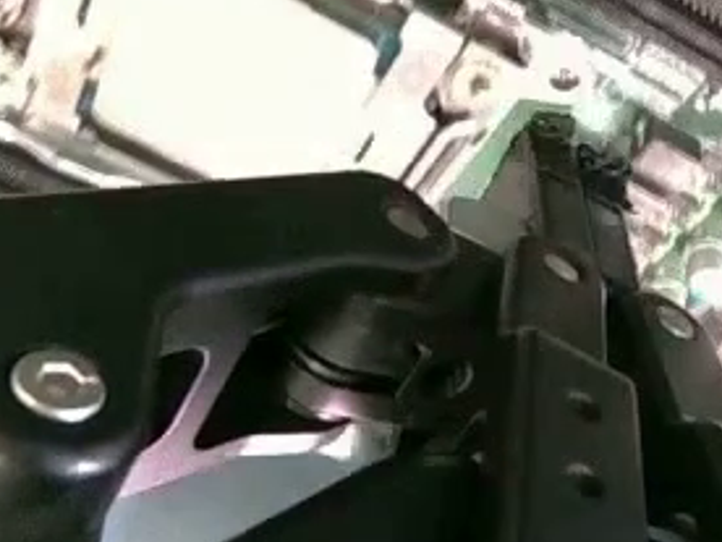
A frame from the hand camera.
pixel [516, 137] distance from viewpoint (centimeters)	16
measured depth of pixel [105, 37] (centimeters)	17
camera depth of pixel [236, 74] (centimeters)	17
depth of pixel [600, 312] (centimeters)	11
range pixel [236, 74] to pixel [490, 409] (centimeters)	10
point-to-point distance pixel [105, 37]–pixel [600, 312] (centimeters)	10
